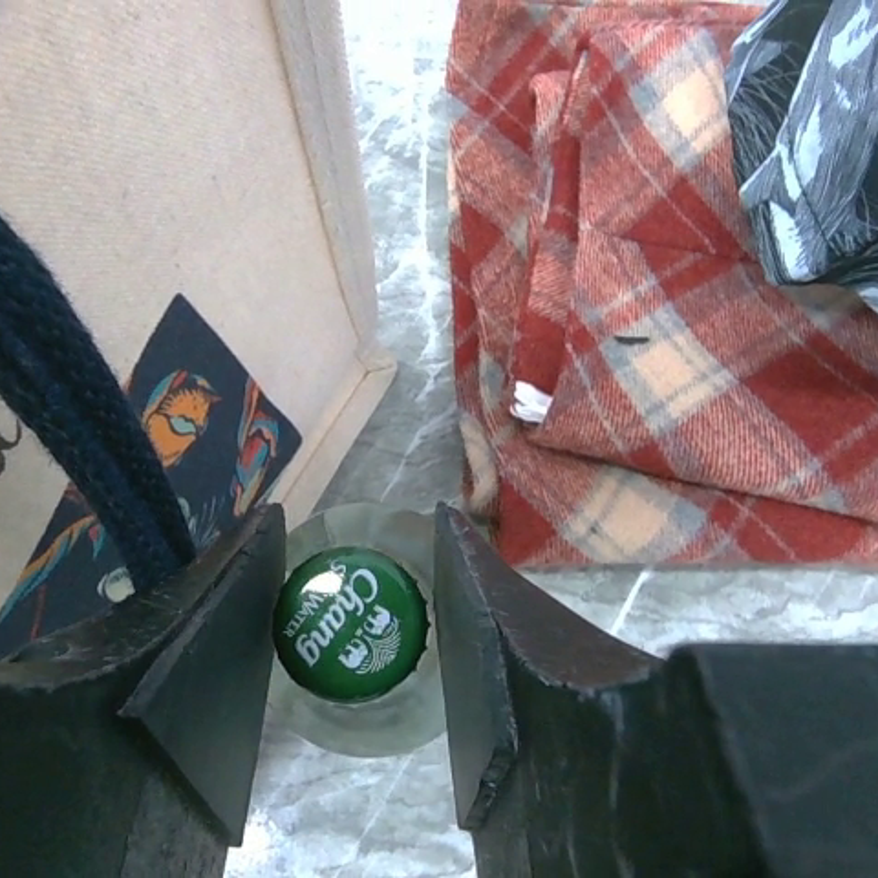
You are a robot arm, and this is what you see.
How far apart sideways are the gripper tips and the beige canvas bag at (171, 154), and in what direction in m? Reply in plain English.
0.030 m left, roughly.
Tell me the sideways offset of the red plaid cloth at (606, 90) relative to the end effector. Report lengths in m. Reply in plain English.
Should be 0.098 m right.
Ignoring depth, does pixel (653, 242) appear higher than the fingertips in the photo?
Yes.
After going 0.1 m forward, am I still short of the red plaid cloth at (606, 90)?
Yes
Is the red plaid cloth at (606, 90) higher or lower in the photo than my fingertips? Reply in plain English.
In the photo, the red plaid cloth at (606, 90) appears higher than the fingertips.
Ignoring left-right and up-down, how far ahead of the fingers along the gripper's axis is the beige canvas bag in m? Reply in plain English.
That'd be 0.030 m.
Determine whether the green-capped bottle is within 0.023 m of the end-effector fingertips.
No
